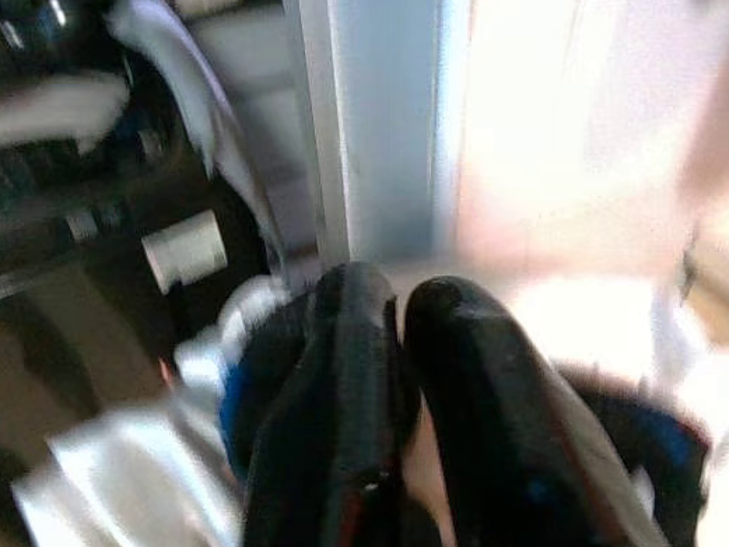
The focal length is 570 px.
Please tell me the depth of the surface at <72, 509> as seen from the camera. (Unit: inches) I'd say 6.1 inches.
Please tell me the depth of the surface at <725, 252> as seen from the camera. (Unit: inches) I'd say 15.2 inches.
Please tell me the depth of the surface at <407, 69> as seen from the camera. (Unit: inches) I'd say 9.8 inches.
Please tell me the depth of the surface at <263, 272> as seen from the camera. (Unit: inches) I'd say 22.6 inches.
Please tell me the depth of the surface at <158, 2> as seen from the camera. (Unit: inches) I'd say 22.6 inches.
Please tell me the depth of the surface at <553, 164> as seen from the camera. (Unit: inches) I'd say 11.6 inches.
